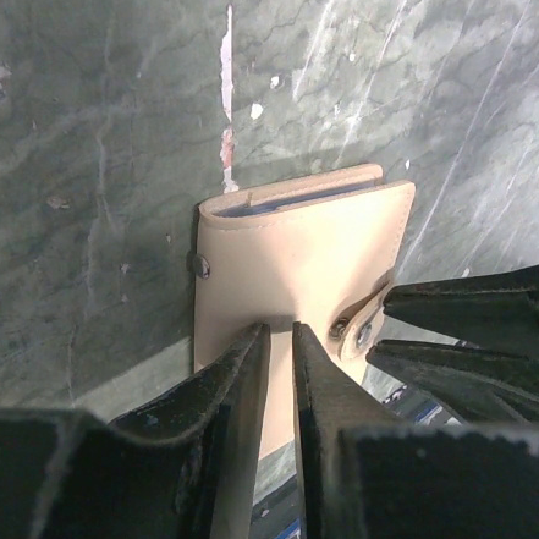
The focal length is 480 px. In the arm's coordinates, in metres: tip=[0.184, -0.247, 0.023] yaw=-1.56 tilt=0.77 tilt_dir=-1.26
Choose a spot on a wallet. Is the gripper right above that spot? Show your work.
Wallet: pixel (301, 249)
Where the gripper would land: (293, 330)
Offset right in the image ≈ 0.005 m
Offset up in the image ≈ 0.027 m
Image right, in the arm's axes = (cos(yaw), sin(yaw)) = (cos(-1.56), sin(-1.56)) = (0.011, -1.000)
Image up, in the arm's axes = (-sin(yaw), cos(yaw)) = (1.000, 0.011)
Move = offset right · image right + offset up · image up = 0.005 · (0.011, -1.000) + 0.027 · (1.000, 0.011) = (0.027, -0.005) m
Target = tip + move = (0.184, -0.247) + (0.027, -0.005) = (0.211, -0.252) m
Distance to move = √(0.027² + (-0.005)²) = 0.027 m
Lined up (within 0.02 m)? 0.027 ≥ 0.02, so no
